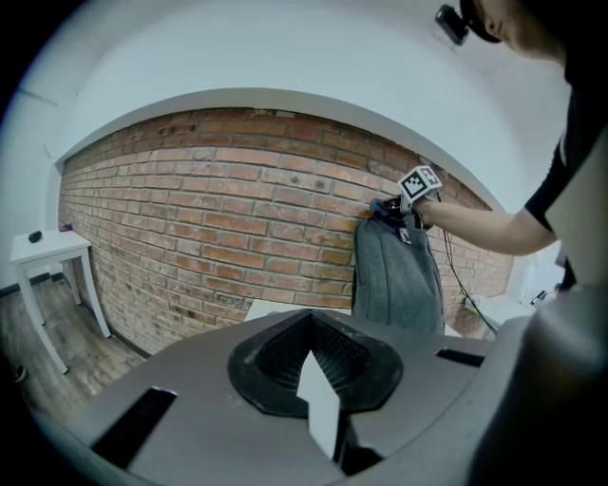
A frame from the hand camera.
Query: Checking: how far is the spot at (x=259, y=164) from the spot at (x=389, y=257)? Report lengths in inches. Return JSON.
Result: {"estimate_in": 19}
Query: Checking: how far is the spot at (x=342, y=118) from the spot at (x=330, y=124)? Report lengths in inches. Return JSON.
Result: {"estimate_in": 3}
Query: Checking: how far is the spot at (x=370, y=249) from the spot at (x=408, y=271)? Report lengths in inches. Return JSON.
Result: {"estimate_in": 4}
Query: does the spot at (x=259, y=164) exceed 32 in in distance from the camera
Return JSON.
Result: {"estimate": false}
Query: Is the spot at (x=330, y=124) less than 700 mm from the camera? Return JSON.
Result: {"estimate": true}
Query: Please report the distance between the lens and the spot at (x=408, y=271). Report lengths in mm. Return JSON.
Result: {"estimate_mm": 306}
